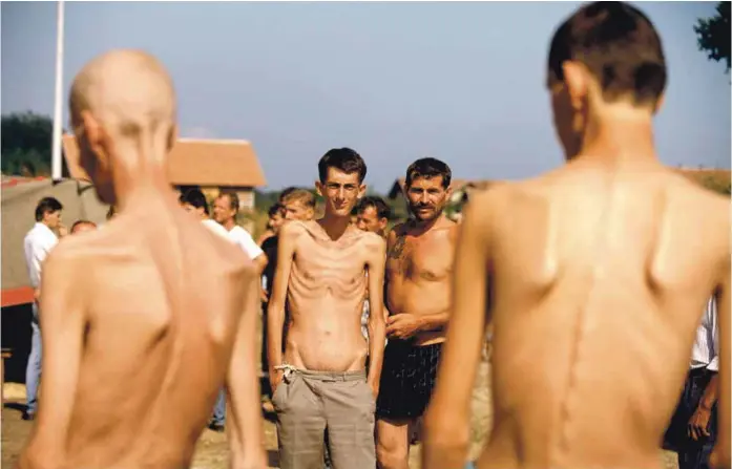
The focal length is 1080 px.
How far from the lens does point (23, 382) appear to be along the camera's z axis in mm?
12992

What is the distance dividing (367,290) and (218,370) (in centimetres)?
377

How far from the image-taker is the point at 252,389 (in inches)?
114

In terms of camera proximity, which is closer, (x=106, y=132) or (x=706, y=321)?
(x=106, y=132)

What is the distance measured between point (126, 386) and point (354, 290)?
383cm

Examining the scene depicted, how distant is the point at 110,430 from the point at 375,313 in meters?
3.93

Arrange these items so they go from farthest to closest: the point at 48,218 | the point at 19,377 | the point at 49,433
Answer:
the point at 19,377 → the point at 48,218 → the point at 49,433

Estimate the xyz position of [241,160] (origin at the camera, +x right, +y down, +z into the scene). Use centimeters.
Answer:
(-628, -374, 5428)

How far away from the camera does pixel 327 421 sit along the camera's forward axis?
20.8 feet

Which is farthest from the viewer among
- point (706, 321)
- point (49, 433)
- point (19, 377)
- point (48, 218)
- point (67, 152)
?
point (67, 152)

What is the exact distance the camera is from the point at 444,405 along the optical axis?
109 inches

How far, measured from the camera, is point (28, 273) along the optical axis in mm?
11938

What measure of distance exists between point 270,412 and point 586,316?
885 centimetres

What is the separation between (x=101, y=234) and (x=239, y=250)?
458mm

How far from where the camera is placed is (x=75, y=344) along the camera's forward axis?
2467 mm

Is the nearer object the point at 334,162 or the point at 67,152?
the point at 334,162

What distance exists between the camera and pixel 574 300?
8.71 ft

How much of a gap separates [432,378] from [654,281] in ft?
14.4

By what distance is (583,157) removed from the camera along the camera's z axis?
278 centimetres

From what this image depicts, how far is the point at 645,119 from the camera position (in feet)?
9.14

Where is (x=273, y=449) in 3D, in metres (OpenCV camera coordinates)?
(-0.82, 1.90, 9.56)

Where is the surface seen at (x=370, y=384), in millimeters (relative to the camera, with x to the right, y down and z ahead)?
(25, 891, 6410)
